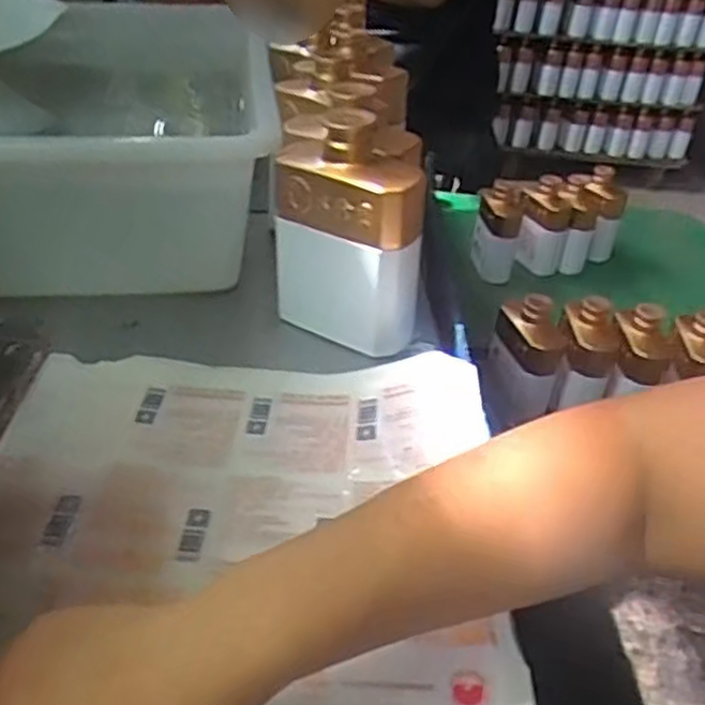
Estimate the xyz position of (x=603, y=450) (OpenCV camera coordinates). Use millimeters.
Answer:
(101, 39, 308)

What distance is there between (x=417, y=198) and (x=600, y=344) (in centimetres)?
55.5

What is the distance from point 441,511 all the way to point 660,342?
775mm

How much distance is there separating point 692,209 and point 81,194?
8.179 ft

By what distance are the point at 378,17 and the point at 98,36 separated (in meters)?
1.076

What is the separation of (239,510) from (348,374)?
0.148 meters

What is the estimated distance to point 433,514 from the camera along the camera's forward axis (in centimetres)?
30.4

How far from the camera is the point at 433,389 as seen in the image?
0.510 metres

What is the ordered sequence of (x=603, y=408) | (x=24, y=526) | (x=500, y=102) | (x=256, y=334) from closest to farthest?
(x=603, y=408) < (x=24, y=526) < (x=256, y=334) < (x=500, y=102)

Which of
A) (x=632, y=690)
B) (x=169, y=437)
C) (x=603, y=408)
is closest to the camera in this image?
(x=603, y=408)

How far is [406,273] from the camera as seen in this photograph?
56.4 centimetres

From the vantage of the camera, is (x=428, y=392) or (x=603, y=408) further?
(x=428, y=392)

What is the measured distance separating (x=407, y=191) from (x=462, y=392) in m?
0.138

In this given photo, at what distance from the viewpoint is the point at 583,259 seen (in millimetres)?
1493

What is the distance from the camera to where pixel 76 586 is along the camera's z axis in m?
0.387

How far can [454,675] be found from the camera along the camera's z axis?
36.5 centimetres

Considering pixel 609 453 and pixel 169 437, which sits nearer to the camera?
pixel 609 453

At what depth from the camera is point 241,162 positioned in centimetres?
55.5

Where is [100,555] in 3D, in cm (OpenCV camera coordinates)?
(-13.5, 10.9, 40.7)

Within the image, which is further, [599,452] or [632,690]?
[632,690]

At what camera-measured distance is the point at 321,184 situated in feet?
1.693

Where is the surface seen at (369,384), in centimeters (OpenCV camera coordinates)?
(1.2, 2.2, 54.0)

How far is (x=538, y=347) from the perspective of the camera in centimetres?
99.1
